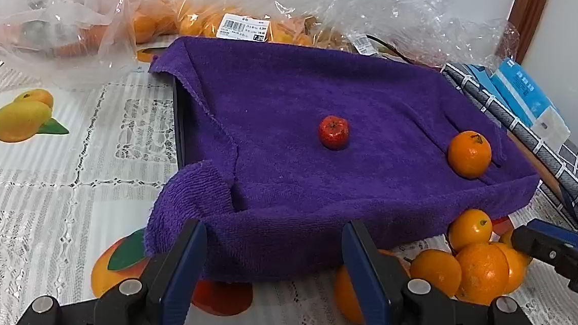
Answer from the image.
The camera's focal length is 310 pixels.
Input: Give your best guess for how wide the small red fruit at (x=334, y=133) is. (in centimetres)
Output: Best guess: 2.4 cm.
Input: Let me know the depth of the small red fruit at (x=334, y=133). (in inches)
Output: It's 9.0 in away.
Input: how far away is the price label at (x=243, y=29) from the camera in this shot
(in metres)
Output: Looks like 0.350 m.
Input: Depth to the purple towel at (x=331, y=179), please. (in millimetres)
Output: Around 213 mm.
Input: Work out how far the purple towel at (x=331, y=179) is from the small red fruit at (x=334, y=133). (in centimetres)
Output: ~3.6 cm
